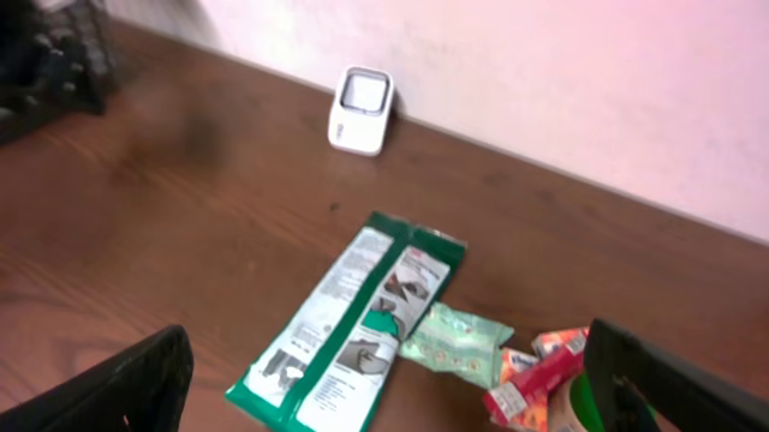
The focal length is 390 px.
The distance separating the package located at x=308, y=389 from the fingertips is 318 millimeters.
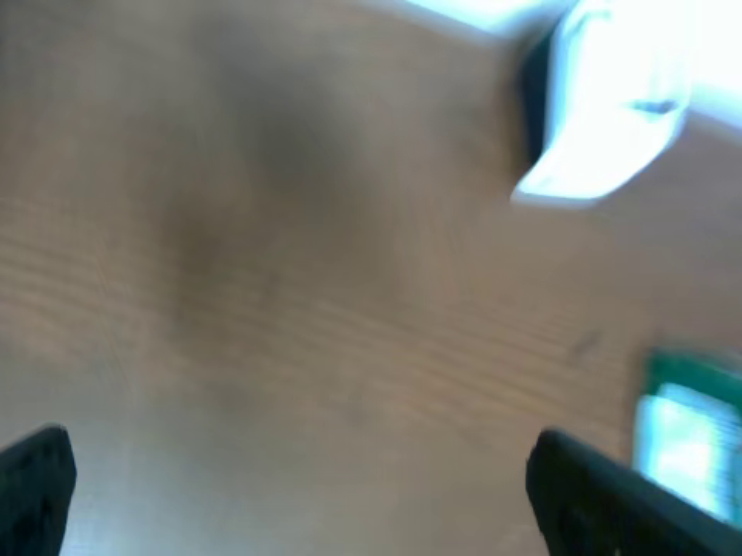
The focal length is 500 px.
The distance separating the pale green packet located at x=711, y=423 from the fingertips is 418 millimeters.
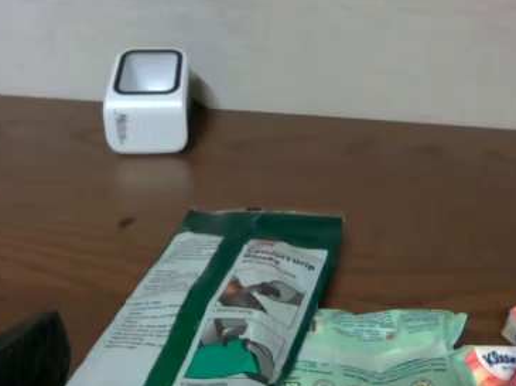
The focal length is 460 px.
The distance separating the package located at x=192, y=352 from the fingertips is 183 millimeters.
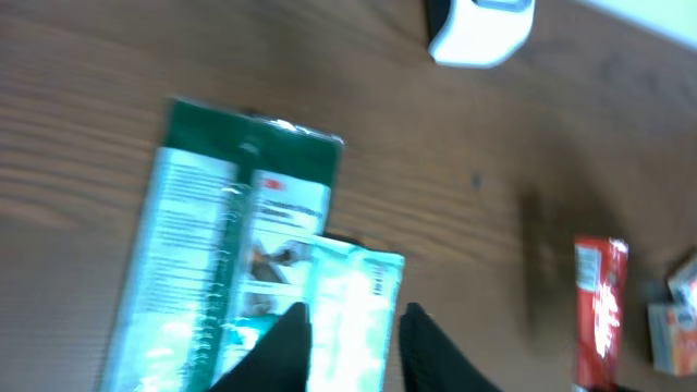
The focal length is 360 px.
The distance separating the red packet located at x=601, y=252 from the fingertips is 271 millimeters.
